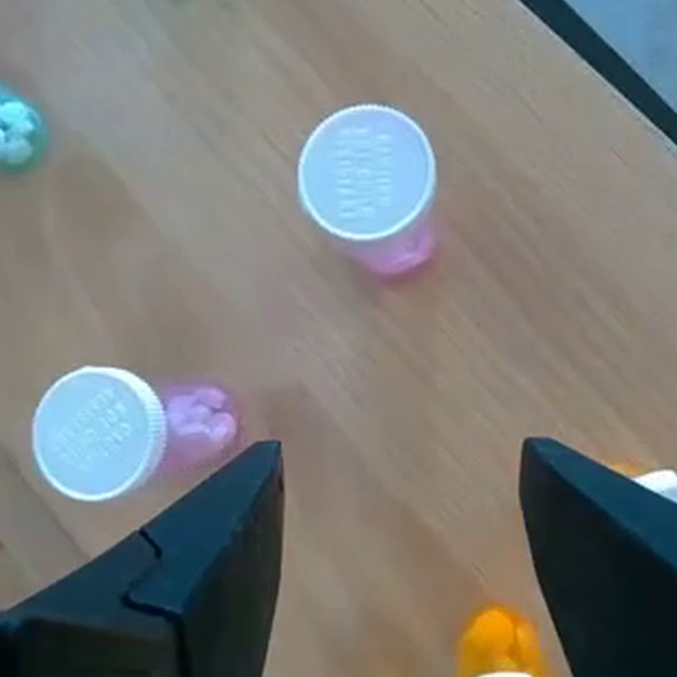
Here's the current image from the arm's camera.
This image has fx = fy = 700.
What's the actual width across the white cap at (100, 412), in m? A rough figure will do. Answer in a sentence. Side to side, the width of the white cap at (100, 412) is about 0.03 m.
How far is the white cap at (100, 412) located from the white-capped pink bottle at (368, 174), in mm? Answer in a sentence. The estimated distance from the white-capped pink bottle at (368, 174) to the white cap at (100, 412) is 70 mm.
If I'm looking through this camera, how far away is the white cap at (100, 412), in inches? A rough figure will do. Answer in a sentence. The z-distance from the camera to the white cap at (100, 412) is 5 in.
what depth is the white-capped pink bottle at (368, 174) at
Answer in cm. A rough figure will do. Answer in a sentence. Relative to the camera, the white-capped pink bottle at (368, 174) sits at a depth of 13 cm.
